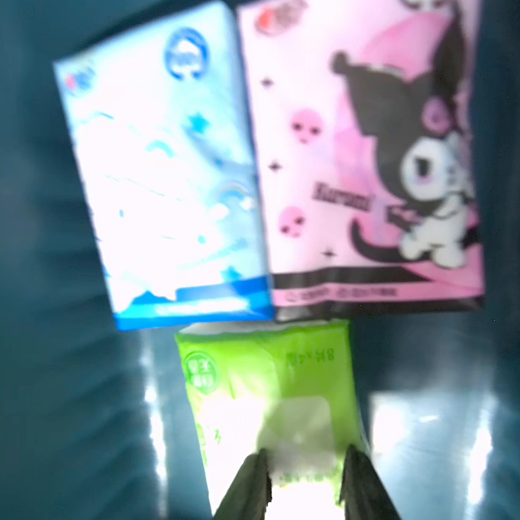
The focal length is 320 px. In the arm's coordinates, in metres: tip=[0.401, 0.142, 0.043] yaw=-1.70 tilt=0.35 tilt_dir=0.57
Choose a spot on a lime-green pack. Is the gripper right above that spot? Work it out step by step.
Lime-green pack: at (269, 385)
Going straight down, the gripper lands at: (303, 465)
Offset right in the image ≈ -0.009 m
Offset up in the image ≈ 0.025 m
Image right, in the arm's axes = (cos(yaw), sin(yaw)) = (cos(-1.70), sin(-1.70)) = (-0.129, -0.992)
Image up, in the arm's axes = (-sin(yaw), cos(yaw)) = (0.992, -0.129)
Move = offset right × image right + offset up × image up = -0.009 × (-0.129, -0.992) + 0.025 × (0.992, -0.129) = (0.026, 0.006) m
New position = tip + move = (0.401, 0.142) + (0.026, 0.006) = (0.427, 0.148) m
Length of the move = √(0.026² + 0.006²) = 0.027 m
Lined up (within 0.02 m)? 0.027 ≥ 0.02, so no
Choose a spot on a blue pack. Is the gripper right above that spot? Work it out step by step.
Blue pack: at (167, 179)
Going straight down, the gripper lands at: (303, 465)
Offset right in the image ≈ -0.037 m
Offset up in the image ≈ 0.077 m
Image right, in the arm's axes = (cos(yaw), sin(yaw)) = (cos(-1.70), sin(-1.70)) = (-0.129, -0.992)
Image up, in the arm's axes = (-sin(yaw), cos(yaw)) = (0.992, -0.129)
Move = offset right × image right + offset up × image up = -0.037 × (-0.129, -0.992) + 0.077 × (0.992, -0.129) = (0.081, 0.027) m
New position = tip + move = (0.401, 0.142) + (0.081, 0.027) = (0.482, 0.169) m
Length of the move = √(0.081² + 0.027²) = 0.085 m
Lined up (within 0.02 m)? 0.085 ≥ 0.02, so no
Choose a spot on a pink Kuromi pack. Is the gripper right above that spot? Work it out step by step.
Pink Kuromi pack: at (367, 155)
Going straight down, the gripper lands at: (303, 465)
Offset right in the image ≈ 0.015 m
Offset up in the image ≈ 0.081 m
Image right, in the arm's axes = (cos(yaw), sin(yaw)) = (cos(-1.70), sin(-1.70)) = (-0.129, -0.992)
Image up, in the arm's axes = (-sin(yaw), cos(yaw)) = (0.992, -0.129)
Move = offset right × image right + offset up × image up = 0.015 × (-0.129, -0.992) + 0.081 × (0.992, -0.129) = (0.078, -0.025) m
New position = tip + move = (0.401, 0.142) + (0.078, -0.025) = (0.479, 0.117) m
Length of the move = √(0.078² + (-0.025)²) = 0.082 m
Lined up (within 0.02 m)? 0.082 ≥ 0.02, so no
